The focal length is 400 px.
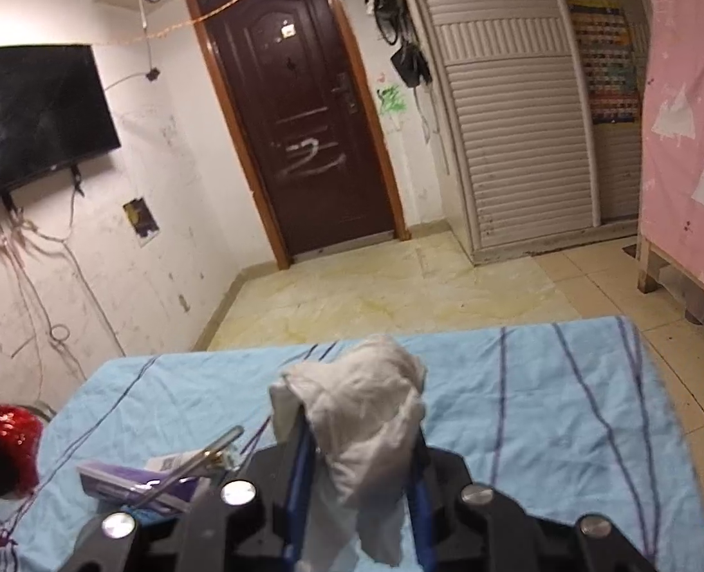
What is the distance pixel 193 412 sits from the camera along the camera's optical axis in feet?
1.010

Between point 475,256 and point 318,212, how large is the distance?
1.096 m

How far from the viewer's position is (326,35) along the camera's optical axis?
2.078 metres

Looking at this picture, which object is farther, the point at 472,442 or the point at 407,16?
the point at 407,16

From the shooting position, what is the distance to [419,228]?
2586mm

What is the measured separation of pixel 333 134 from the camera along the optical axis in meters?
2.365

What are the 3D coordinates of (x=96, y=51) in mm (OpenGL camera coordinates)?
(-1223, 1181, -1374)

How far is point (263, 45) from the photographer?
2115 millimetres

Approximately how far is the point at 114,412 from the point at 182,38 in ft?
8.377

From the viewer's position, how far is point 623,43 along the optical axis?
1.435 metres

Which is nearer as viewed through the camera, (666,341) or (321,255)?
(666,341)

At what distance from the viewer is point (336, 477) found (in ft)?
0.283

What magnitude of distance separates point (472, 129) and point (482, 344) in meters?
1.693

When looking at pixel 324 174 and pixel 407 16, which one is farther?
pixel 324 174

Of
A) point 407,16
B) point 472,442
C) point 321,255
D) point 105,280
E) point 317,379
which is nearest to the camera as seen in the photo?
point 317,379

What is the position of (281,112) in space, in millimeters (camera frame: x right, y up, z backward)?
(-441, 1100, -2314)

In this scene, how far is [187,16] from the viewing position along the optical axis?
1941 mm

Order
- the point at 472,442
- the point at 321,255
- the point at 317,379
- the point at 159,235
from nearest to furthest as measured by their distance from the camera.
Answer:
the point at 317,379, the point at 472,442, the point at 159,235, the point at 321,255

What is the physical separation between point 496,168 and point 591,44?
91.8 centimetres

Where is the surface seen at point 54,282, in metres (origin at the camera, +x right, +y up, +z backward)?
(-1.023, 0.043, -1.086)

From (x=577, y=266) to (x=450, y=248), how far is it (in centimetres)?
78.6

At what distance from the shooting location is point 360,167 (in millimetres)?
2449

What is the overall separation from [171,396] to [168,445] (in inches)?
2.76
